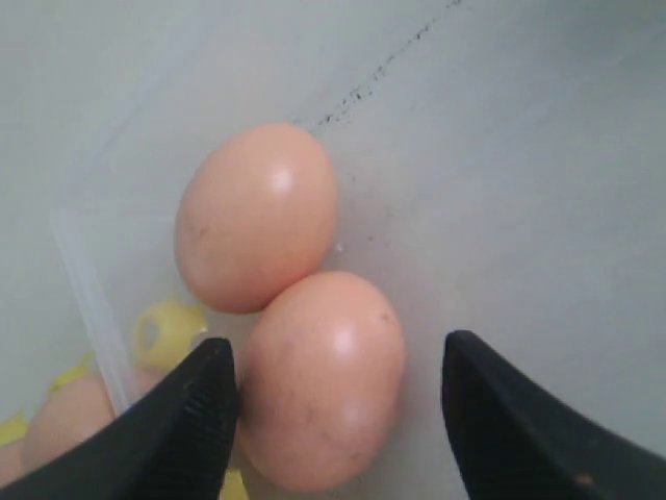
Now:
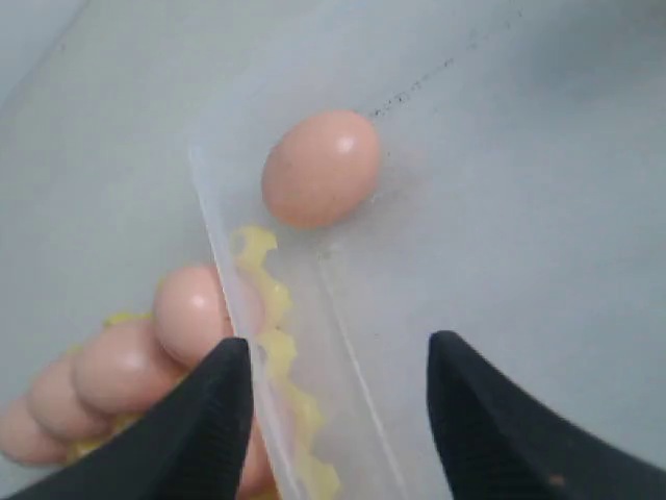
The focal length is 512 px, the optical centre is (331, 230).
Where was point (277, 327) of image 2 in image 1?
hidden
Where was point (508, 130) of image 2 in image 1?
[523, 132]
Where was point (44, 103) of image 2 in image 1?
out of view
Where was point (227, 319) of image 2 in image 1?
hidden
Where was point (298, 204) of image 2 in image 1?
[223, 277]
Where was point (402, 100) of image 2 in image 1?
[361, 97]
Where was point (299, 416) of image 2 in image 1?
out of view
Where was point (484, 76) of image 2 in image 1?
[477, 53]
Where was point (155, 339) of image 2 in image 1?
hidden
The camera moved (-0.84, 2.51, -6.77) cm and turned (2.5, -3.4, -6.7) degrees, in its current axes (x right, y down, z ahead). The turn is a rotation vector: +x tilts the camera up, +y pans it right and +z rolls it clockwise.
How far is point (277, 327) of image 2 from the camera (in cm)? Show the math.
Match in image 1: hidden, so can't triangulate
Estimated depth ≈ 20.9 cm
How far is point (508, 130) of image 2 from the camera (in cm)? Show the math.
Match in image 1: (523, 132)
Lens distortion: small
Corrected for the turn = (523, 132) rotated by (-2.5, 3.4, 6.7) degrees = (566, 178)
Disparity in x = 566 − 508 = 58 px
Pixels from centre = 566 − 331 = 235 px
Depth = (focal length × move right − pixels from centre × move ahead) / disparity = (512 × (-0.84) − 235 × (-6.77)) / 58 = (-430.08 − (-1590.95)) / 58 = 1160.87 / 58 = 20.0 cm
